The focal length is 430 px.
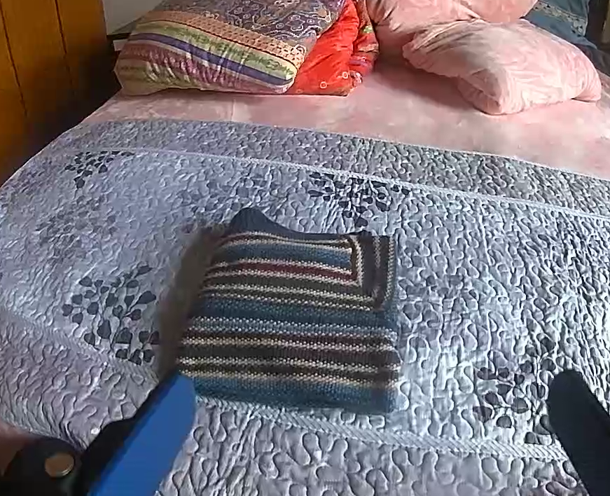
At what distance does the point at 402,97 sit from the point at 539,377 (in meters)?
0.826

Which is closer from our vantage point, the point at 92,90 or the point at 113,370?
the point at 113,370

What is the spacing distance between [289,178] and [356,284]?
330 millimetres

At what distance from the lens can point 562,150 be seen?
0.862 m

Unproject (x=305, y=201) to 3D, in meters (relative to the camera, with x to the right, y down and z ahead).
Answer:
(-0.001, -0.080, 0.736)

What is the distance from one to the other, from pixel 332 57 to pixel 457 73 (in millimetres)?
330

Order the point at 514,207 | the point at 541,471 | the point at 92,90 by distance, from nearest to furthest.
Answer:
the point at 541,471 → the point at 514,207 → the point at 92,90

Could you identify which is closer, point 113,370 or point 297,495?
point 297,495

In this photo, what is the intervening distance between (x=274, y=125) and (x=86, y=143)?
1.603 feet

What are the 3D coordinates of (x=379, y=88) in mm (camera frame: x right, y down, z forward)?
(194, -437, 1102)

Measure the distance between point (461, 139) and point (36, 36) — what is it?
6.985 ft

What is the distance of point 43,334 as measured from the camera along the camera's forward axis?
54.5 centimetres

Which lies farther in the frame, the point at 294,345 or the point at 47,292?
the point at 47,292

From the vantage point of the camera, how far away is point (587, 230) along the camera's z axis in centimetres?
65.2

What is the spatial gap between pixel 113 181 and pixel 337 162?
463mm

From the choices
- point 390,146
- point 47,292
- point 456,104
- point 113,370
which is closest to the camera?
point 113,370

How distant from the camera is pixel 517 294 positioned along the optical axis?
0.560 metres

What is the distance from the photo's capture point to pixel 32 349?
0.523 meters

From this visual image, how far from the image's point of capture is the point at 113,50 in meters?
1.901

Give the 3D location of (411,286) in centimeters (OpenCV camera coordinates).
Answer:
(14.9, 5.4, 58.8)

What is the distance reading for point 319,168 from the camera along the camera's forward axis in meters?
0.810

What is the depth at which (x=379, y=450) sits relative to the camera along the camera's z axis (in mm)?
419

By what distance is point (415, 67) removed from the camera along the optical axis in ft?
3.906
